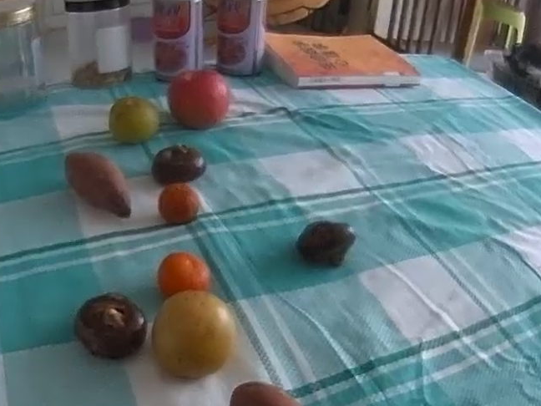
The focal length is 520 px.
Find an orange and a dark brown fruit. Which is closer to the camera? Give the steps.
Orange: at (181, 272), depth ≈ 32.8 cm
Dark brown fruit: at (181, 163), depth ≈ 43.4 cm
Comparison: 32.8 < 43.4
Answer: orange
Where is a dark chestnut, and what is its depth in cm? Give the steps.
Pixel: (112, 325)
Opposite edges: (110, 293), (110, 358)
Apparent size = 358 - 293 = 65 px
True size ≈ 4.0 cm
Distance from the camera = focal length × true size / apparent size = 520 × 4.0 / 65 = 32.0 cm
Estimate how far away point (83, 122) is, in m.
0.536
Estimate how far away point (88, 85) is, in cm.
61.3
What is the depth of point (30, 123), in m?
0.536
